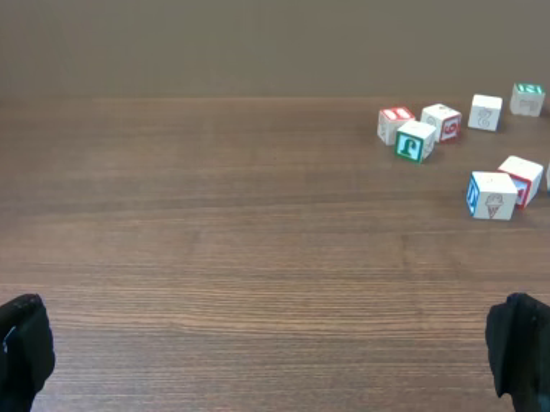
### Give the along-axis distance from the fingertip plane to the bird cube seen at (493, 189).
The fingertips would draw level with the bird cube seen at (493, 189) after a forward move of 25.7 centimetres.

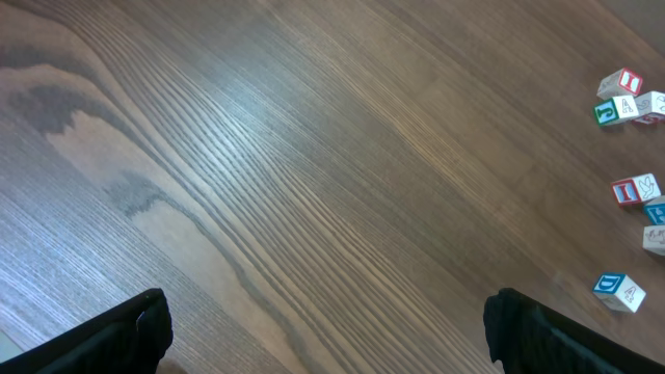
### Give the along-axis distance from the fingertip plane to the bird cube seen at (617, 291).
The fingertips would draw level with the bird cube seen at (617, 291) after a forward move of 21.1 centimetres.

